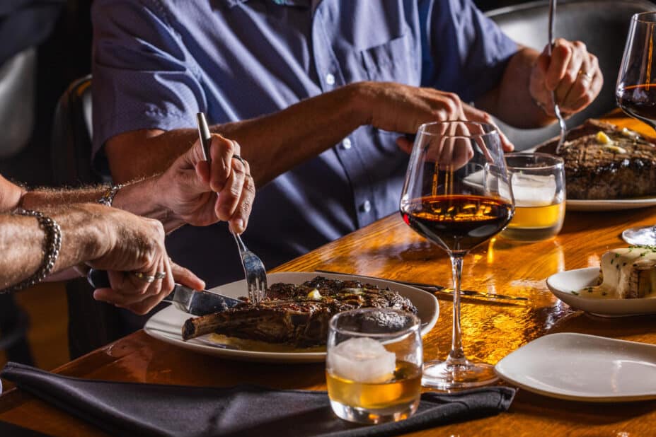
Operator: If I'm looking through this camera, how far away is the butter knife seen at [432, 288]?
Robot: 1372 millimetres.
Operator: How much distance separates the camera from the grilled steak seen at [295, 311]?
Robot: 1205 millimetres.
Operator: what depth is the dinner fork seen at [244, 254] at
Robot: 1378 millimetres.
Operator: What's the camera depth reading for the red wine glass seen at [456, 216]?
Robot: 1146 millimetres.
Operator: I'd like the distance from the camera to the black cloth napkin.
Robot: 1087 millimetres.
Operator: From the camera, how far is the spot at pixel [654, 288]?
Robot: 1268 millimetres.
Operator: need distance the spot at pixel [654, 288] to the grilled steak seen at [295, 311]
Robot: 336 millimetres.
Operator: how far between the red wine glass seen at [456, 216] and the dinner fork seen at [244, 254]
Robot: 302 millimetres.
